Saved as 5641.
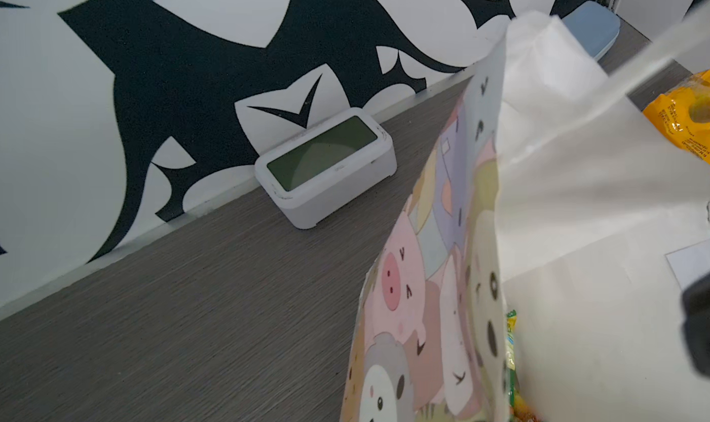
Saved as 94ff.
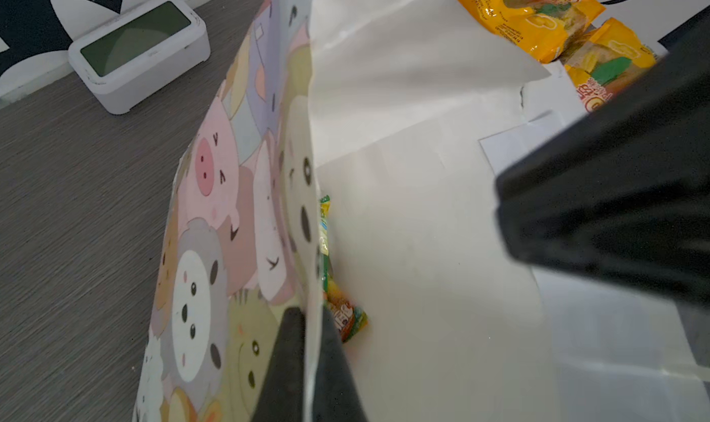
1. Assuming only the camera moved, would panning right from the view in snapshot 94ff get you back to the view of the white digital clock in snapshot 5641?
No
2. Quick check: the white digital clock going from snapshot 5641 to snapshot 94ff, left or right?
Left
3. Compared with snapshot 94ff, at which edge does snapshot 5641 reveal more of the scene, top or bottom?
Top
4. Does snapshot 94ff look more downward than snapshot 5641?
Yes
